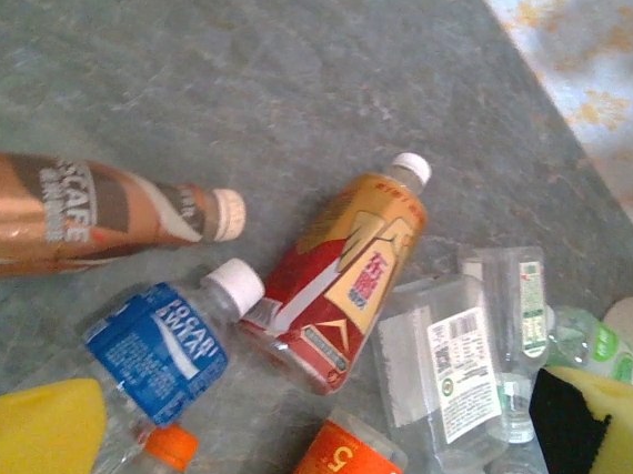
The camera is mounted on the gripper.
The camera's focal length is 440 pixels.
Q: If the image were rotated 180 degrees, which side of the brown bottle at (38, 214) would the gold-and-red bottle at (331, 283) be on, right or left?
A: left
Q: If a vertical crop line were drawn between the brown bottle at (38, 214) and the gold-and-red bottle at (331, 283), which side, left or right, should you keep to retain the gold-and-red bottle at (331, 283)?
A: right
